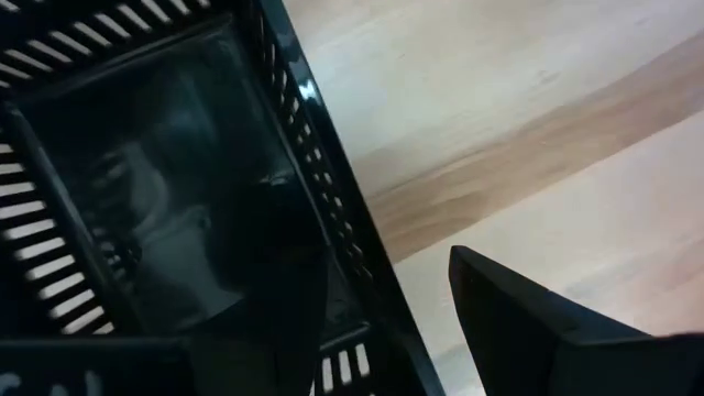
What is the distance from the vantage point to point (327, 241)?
14.7 centimetres

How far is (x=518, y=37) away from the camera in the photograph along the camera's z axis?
143mm

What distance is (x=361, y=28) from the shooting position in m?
0.139

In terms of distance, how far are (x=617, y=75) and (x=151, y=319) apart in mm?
218

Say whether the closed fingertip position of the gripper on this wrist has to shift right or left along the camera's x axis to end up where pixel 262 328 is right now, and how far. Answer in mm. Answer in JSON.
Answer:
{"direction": "left", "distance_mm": 26}

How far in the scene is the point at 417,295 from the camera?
158 mm

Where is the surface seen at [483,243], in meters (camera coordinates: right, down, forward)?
(0.056, 0.018, 0.155)

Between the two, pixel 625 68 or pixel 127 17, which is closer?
pixel 127 17

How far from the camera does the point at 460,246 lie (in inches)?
4.21

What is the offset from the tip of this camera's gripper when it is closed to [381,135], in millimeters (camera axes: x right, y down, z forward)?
(1, -46, 37)

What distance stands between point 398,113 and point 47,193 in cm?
14.0

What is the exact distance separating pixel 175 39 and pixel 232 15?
0.077ft

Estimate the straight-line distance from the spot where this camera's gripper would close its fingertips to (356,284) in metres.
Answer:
0.042

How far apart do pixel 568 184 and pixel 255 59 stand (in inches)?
5.46

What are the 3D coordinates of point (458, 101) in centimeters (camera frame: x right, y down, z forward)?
(4.2, -4.1, 14.6)

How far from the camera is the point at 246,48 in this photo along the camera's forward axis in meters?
0.135

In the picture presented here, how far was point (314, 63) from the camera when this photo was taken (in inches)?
5.52

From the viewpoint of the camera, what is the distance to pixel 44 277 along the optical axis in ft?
0.423

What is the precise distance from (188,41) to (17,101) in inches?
2.64

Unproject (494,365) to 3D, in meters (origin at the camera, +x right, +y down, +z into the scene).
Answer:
(0.031, 0.037, 0.079)

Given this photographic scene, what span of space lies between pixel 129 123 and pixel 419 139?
11.4 centimetres

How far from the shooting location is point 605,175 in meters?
0.152

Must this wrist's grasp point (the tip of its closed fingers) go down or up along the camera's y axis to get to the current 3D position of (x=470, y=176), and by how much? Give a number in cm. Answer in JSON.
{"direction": "up", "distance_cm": 3.0}

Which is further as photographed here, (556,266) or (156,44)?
(556,266)
